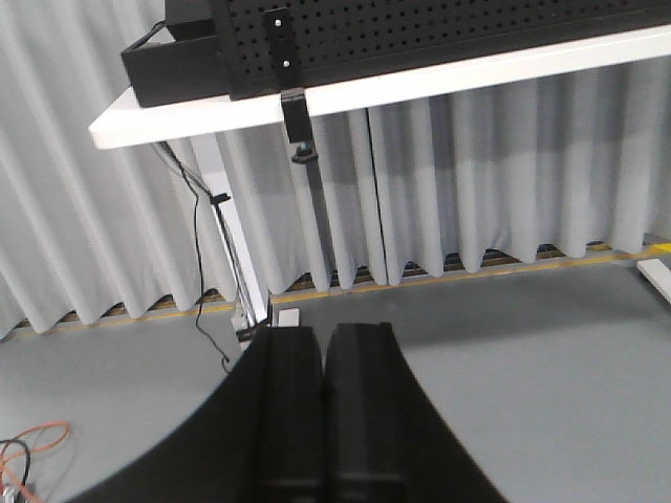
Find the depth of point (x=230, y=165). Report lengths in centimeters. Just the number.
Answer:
143.6
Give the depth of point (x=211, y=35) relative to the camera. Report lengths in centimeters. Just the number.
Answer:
64.8
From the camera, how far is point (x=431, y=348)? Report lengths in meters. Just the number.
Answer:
1.387
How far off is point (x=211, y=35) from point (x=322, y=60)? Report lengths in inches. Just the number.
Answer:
5.7
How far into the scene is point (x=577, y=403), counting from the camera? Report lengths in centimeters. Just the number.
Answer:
116.7
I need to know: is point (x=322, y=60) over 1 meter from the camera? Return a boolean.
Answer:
false
